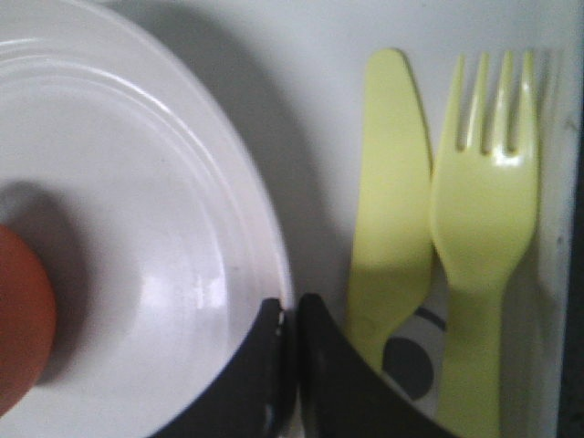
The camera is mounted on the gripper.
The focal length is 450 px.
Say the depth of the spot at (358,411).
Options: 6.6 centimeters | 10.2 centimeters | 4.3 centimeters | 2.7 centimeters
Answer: 6.6 centimeters
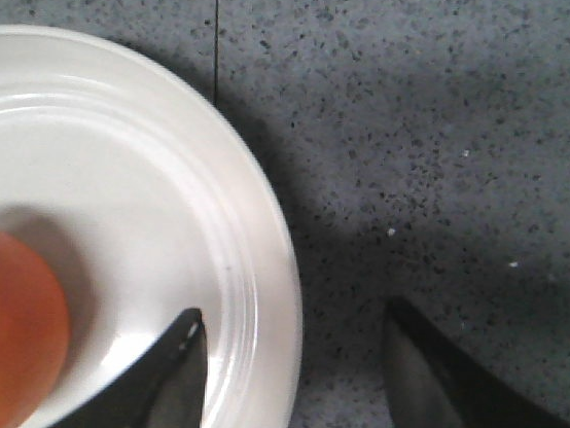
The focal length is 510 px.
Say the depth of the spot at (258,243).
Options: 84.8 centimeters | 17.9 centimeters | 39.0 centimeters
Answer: 17.9 centimeters
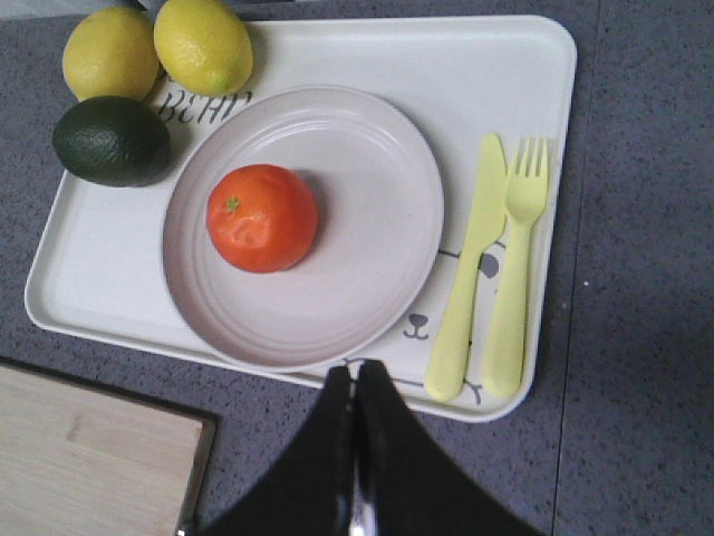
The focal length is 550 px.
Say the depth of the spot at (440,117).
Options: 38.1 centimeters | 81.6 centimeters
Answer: 38.1 centimeters
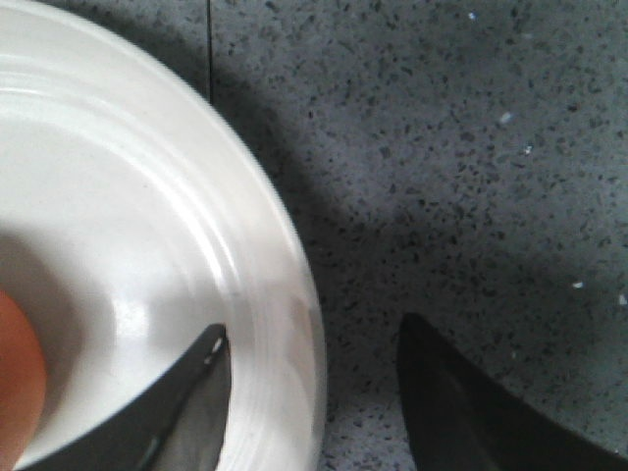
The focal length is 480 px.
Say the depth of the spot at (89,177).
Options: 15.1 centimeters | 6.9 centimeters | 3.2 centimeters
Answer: 15.1 centimeters
